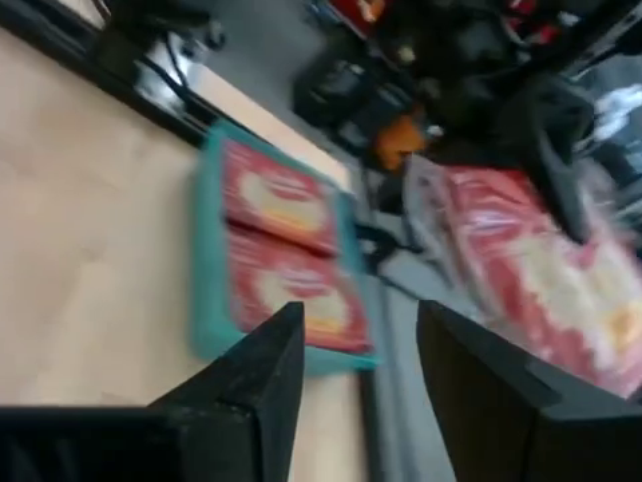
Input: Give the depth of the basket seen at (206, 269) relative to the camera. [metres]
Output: That's 0.371 metres.
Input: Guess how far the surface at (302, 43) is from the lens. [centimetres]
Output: Close to 342.7 centimetres.
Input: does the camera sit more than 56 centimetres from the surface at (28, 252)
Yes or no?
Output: no
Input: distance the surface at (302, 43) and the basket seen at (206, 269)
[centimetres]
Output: roughly 344.4 centimetres
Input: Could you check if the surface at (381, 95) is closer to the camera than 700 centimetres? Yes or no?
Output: yes
